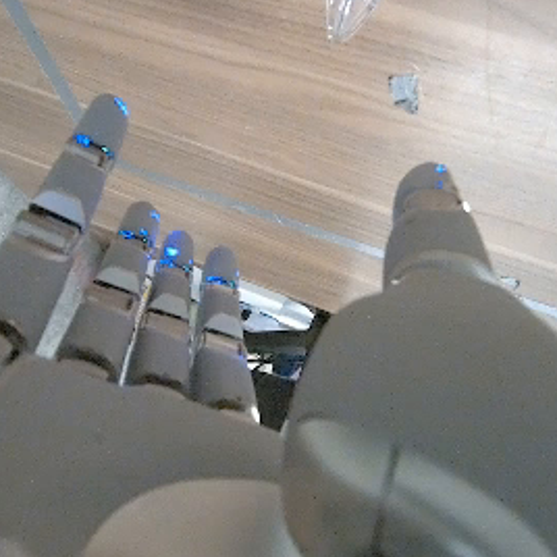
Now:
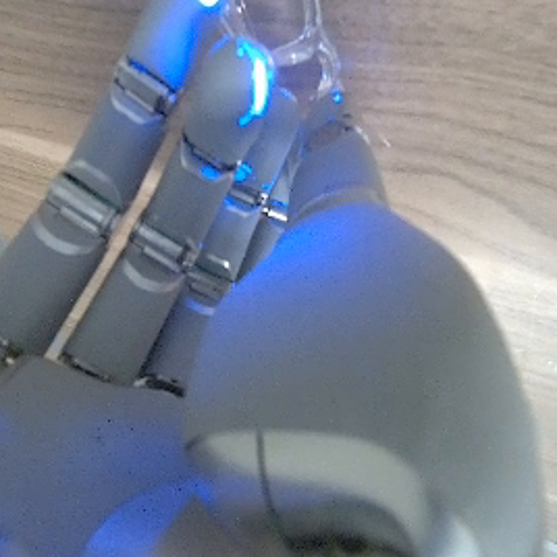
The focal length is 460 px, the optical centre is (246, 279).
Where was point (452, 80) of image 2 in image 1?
out of view
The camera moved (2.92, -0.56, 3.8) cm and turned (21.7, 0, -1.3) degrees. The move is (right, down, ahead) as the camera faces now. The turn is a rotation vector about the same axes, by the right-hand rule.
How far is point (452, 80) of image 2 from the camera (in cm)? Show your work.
Same point in image 1: out of view, so can't triangulate
Depth by eye: about 14.5 cm
